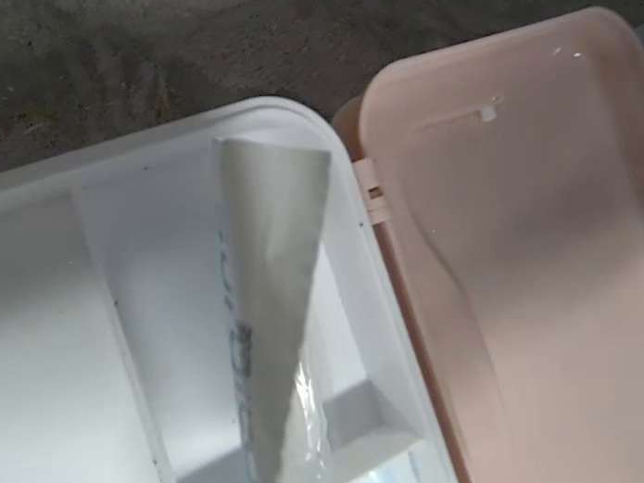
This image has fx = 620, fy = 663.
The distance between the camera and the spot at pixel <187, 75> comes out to 0.303 m.
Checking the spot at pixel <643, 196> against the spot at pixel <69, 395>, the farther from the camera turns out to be the spot at pixel <643, 196>.
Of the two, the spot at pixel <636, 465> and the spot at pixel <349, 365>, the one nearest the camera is the spot at pixel <349, 365>.
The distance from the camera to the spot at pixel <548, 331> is 0.253 m.
